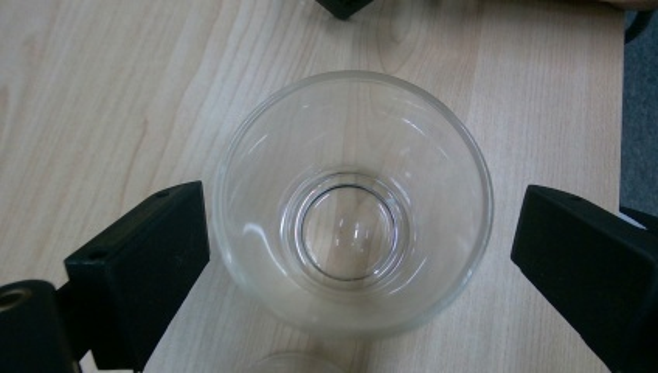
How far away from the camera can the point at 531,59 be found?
0.188 metres

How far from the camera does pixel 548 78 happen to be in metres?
0.185

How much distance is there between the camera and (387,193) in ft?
0.566

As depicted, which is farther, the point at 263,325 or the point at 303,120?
the point at 303,120

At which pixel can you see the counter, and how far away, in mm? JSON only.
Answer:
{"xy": [93, 94], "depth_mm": 197}

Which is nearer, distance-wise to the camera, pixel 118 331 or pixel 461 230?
pixel 118 331

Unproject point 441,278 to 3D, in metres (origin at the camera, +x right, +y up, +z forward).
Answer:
(0.055, -0.045, 0.161)

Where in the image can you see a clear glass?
(353, 205)

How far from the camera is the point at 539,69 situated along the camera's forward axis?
0.611 feet

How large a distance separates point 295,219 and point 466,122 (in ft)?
0.345

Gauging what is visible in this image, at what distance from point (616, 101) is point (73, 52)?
1.035ft

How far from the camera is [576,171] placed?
17.1cm

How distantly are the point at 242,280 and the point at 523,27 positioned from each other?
0.688ft

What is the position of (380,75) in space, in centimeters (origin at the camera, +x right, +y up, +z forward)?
(3.0, 6.1, 18.5)

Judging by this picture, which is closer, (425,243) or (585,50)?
(425,243)

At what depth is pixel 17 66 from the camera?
8.07 inches

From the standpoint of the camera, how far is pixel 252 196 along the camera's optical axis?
0.577 feet

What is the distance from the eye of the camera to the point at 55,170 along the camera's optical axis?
186 mm
